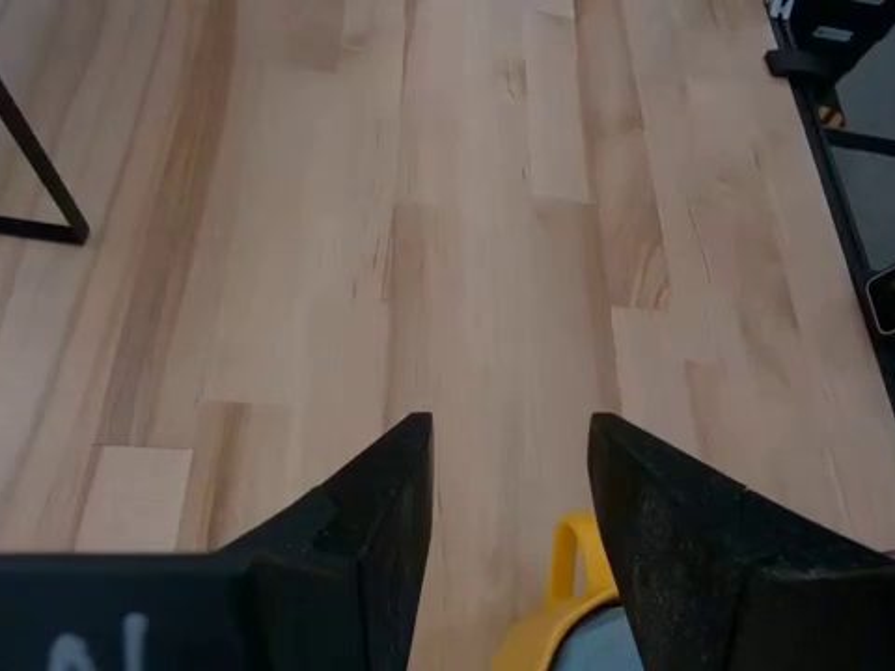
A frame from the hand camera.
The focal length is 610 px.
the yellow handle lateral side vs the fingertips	Right
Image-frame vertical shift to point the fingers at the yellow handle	Down
